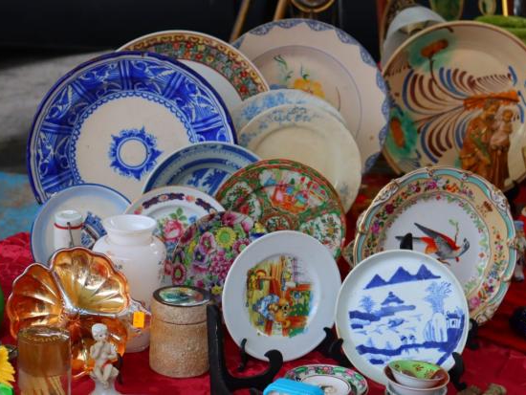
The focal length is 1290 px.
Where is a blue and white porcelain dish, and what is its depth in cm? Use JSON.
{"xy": [120, 122], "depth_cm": 217.4}
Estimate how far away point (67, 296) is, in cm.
178.7
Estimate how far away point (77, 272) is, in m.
1.808
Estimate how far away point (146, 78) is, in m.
2.163
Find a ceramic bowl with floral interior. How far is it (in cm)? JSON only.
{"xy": [468, 101], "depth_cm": 247.9}
